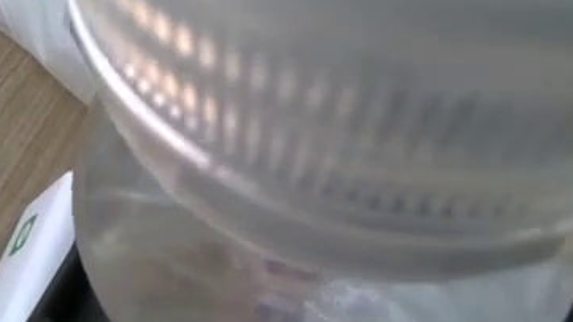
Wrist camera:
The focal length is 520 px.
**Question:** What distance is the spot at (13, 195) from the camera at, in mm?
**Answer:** 239 mm

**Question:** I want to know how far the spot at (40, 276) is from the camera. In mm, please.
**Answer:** 178 mm

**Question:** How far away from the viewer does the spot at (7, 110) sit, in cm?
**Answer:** 25.8 cm

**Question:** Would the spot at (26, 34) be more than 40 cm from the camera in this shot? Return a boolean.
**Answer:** false

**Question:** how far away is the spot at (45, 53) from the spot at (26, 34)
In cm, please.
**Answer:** 2.6 cm

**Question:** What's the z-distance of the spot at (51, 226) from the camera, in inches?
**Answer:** 7.6 in

